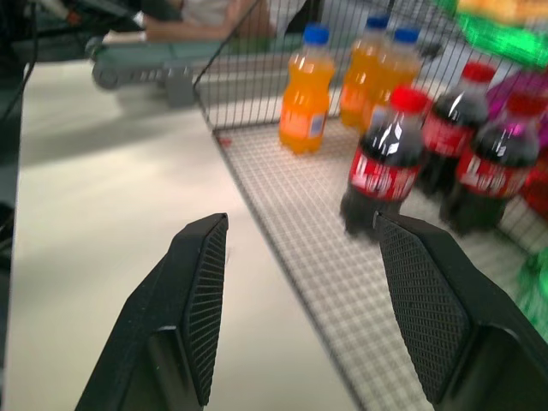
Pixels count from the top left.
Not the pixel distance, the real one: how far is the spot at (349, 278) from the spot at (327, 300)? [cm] It comes to 3.5 cm.
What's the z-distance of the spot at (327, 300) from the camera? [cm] Somewhere near 29.4 cm.
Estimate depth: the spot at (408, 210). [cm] 39.5 cm.
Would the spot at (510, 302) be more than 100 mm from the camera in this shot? no
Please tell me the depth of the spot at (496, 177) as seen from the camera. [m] Maybe 0.322 m.
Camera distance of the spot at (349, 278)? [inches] Somewhere near 12.4 in.
